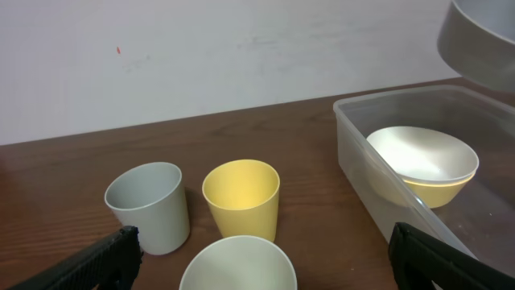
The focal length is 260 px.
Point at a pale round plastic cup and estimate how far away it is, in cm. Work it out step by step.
Location: (143, 197)
Edge pixels: (129, 170), (185, 239)
Size in the image = √((185 − 129)² + (239 − 170)²) = 89 px
Physical size ≈ 10.1 cm
Distance = focal length × physical size / size in the image = 260 × 10.1 / 89 = 29.5 cm
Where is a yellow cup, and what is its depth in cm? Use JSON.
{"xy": [240, 186], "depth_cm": 30.0}
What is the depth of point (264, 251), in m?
0.200
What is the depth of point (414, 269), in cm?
7.0
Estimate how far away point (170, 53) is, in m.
0.515
